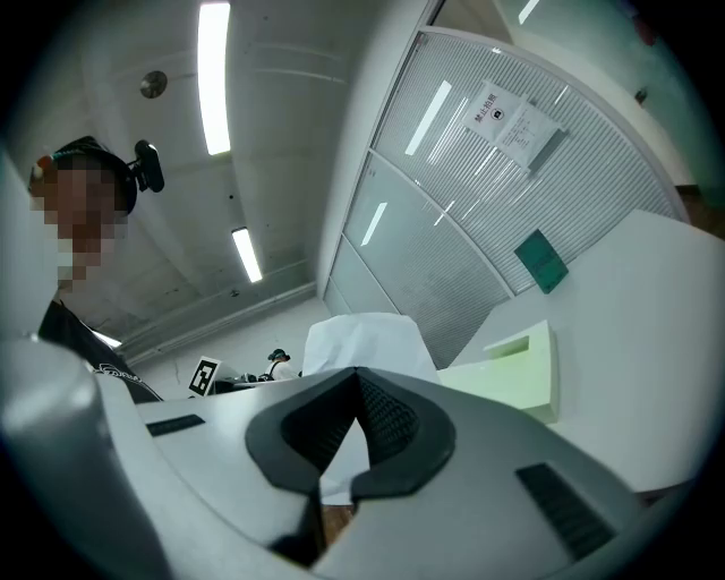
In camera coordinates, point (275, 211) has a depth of 2.8 m.
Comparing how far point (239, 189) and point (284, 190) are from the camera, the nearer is point (239, 189).
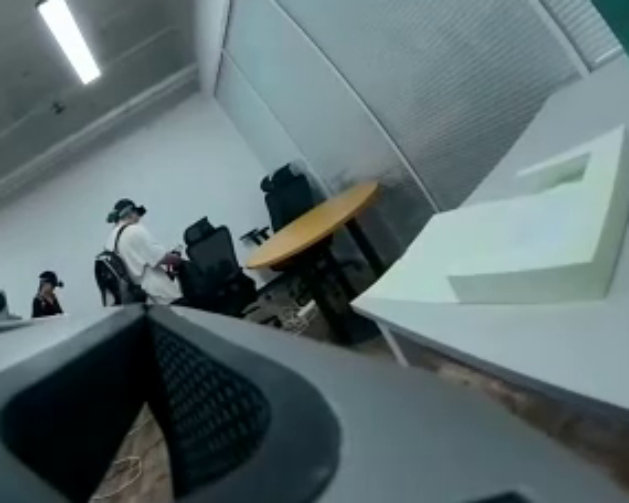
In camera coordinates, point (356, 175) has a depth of 2.6 m.
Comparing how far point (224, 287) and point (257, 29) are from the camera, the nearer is point (257, 29).
